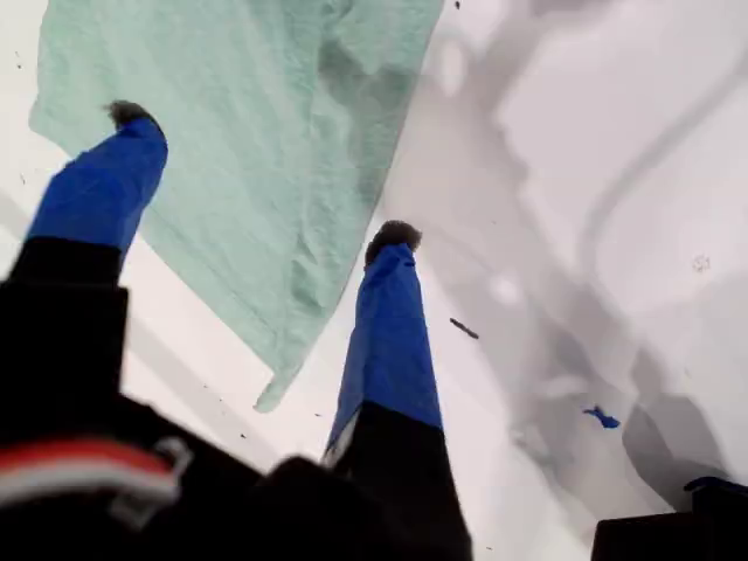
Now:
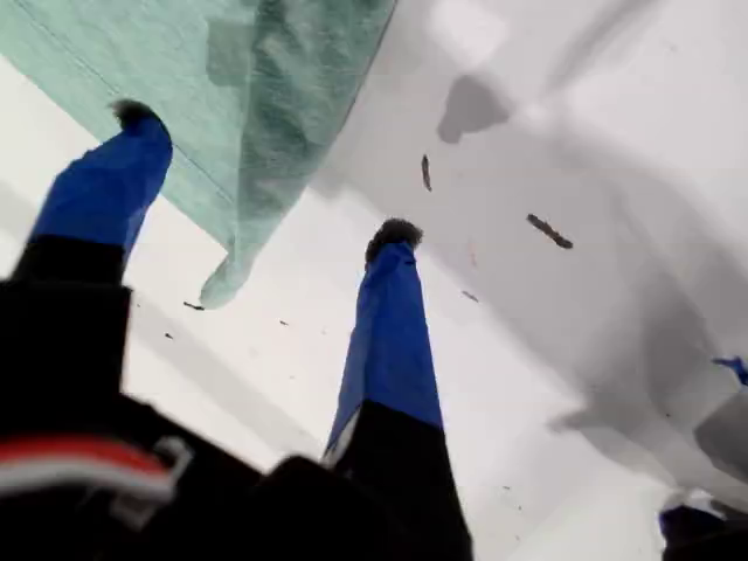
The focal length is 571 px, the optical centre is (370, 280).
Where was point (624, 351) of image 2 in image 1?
[531, 406]
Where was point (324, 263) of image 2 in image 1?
[343, 362]
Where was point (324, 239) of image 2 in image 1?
[343, 344]
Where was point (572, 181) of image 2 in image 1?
[473, 289]
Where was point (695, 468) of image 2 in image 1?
[608, 509]
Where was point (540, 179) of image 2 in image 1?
[457, 290]
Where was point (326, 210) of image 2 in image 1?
[343, 324]
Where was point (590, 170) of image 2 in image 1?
[480, 281]
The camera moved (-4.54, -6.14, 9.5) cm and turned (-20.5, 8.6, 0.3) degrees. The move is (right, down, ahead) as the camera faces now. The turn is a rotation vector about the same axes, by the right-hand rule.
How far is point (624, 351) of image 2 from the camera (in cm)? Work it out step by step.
Same point in image 1: (531, 406)
Lens distortion: small
Without the rotation = (531, 406) rotated by (20.5, -8.6, -0.3) degrees = (439, 198)
Parallax in x = 439 - 624 = -185 px
Pixels from centre = 439 - 370 = 69 px
Depth = (focal length · move right - pixels from centre · move ahead) / parallax = (571 · (-4.54) - 69 · 9.5) / (-185) = (-2592.34 - 655.5) / (-185) = -3247.84 / (-185) = 17.6 cm
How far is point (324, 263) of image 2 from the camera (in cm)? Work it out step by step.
Same point in image 1: (343, 362)
Lens distortion: small
Without the rotation = (343, 362) rotated by (20.5, -8.6, -0.3) degrees = (254, 155)
Parallax in y = 155 - 263 = -108 px
Pixels from centre = 155 - 280 = -125 px
Depth = (focal length · move down - pixels from centre · move ahead) / parallax = (571 · (-6.14) - (-125) · 9.5) / (-108) = (-3505.94 - (-1187.5)) / (-108) = -2318.44 / (-108) = 21.5 cm
